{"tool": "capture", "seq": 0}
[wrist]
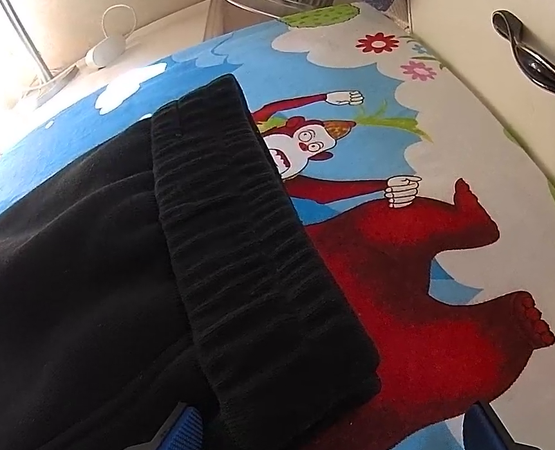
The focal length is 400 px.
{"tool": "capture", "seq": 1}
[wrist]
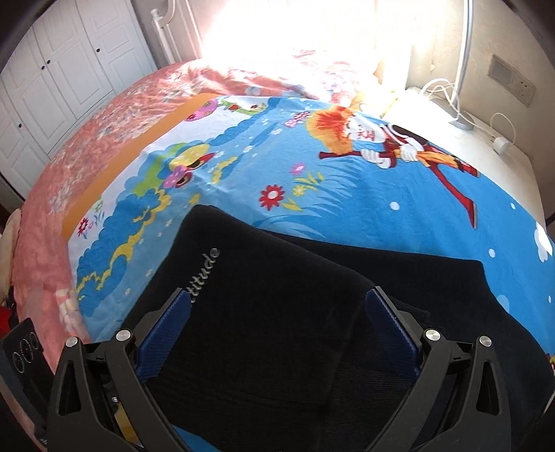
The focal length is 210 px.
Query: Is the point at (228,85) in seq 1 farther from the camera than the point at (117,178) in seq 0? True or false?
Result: True.
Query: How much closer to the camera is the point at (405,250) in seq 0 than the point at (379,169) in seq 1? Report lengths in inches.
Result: 4.0 inches.
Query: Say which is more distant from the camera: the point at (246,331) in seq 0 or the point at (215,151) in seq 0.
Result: The point at (215,151) in seq 0.
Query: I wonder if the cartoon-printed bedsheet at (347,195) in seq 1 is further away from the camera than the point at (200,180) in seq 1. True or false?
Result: False.
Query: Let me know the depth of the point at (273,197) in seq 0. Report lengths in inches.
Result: 6.3 inches.
